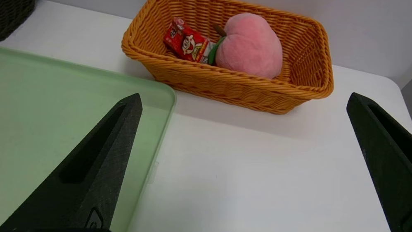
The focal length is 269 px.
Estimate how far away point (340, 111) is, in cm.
45.4
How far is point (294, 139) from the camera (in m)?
0.402
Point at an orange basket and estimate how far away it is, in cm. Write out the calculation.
Position in the image: (243, 91)
Endpoints: (128, 27), (333, 75)
Size in pixels = sqrt((333 - 128)**2 + (75 - 27)**2) = 211 px
Real size ~ 29.2 cm
Distance from the camera = focal length * real size / size in pixels = 269 * 29.2 / 211 = 37.2 cm
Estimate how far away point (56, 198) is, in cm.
6.7
